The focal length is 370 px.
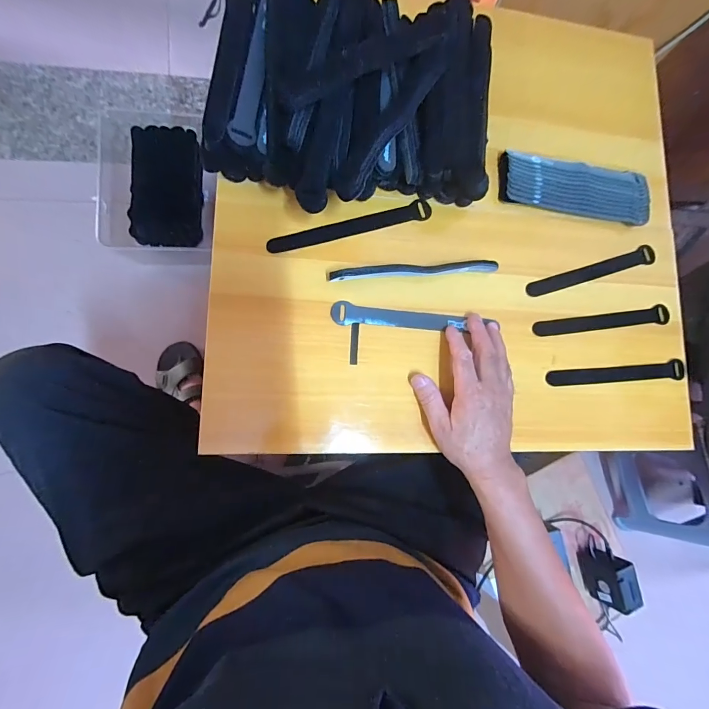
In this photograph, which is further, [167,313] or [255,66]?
[167,313]

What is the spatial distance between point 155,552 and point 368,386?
27.4cm

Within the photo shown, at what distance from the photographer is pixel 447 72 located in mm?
388

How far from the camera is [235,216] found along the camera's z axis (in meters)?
0.397

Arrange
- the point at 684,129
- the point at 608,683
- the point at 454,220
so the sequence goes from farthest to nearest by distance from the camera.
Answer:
the point at 684,129 > the point at 454,220 > the point at 608,683

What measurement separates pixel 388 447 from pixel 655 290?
41.5 cm

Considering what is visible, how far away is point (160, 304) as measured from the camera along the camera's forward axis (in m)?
0.956

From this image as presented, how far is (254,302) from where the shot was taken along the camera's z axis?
0.379m

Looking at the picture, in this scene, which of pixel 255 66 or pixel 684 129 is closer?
pixel 255 66

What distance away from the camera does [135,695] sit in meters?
0.321

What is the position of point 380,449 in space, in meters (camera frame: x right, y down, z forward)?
(0.029, 0.105, 0.404)

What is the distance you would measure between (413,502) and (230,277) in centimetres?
34.9

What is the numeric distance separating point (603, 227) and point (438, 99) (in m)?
0.283

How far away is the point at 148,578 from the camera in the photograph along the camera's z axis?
1.231 feet

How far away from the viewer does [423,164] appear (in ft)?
1.275

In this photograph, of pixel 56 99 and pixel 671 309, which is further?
pixel 56 99

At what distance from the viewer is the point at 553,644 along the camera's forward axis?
1.077ft

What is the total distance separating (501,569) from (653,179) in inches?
21.77

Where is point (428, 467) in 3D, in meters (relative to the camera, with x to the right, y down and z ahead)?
(0.096, 0.147, 0.474)

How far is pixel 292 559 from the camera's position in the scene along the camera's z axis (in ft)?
1.169

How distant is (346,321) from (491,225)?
22.6 centimetres

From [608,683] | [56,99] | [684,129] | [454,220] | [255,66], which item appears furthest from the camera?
[56,99]

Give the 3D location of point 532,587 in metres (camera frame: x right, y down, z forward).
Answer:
(0.166, 0.217, 0.341)
